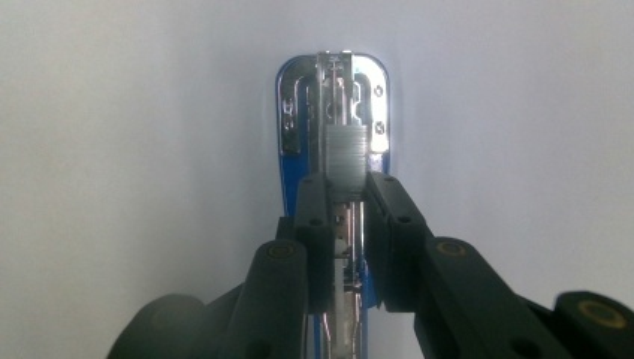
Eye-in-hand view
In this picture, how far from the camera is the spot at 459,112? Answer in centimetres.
Looks like 17.2 cm.

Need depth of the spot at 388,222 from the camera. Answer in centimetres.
Roughly 8.0 cm from the viewpoint.

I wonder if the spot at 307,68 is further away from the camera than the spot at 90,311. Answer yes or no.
No

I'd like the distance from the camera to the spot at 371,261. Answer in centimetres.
Estimated at 9.1 cm.

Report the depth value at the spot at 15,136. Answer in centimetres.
Depth: 17.5 cm.

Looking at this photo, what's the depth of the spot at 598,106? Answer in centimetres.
I'd say 17.0 cm.

